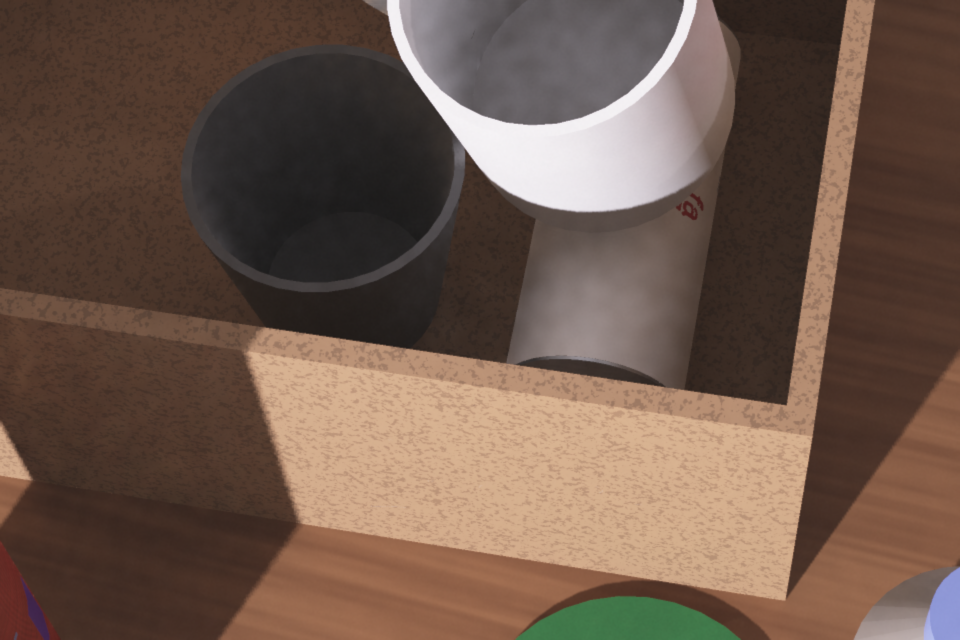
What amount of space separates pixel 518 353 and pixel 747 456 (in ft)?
0.334

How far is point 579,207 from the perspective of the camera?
2.269 feet

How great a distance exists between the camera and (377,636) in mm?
736

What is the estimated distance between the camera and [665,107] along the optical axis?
2.090 ft

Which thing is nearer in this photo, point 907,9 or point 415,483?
point 415,483

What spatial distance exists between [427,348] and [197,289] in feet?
0.251

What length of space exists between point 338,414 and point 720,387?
0.144 meters

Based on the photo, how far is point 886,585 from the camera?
735 millimetres

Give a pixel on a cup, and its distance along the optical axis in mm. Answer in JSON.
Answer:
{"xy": [328, 193], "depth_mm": 784}

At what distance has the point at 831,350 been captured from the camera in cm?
77.0

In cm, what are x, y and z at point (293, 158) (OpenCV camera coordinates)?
(-5.7, -5.0, 76.6)

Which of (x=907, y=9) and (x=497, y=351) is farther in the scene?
(x=907, y=9)

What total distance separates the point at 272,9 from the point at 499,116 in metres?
0.136

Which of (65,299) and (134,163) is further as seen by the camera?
(134,163)

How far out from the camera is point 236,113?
735 millimetres

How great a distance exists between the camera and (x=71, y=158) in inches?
31.95

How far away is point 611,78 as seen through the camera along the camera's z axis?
0.725 meters

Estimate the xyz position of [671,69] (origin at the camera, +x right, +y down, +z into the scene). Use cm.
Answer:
(4.8, -6.2, 62.0)
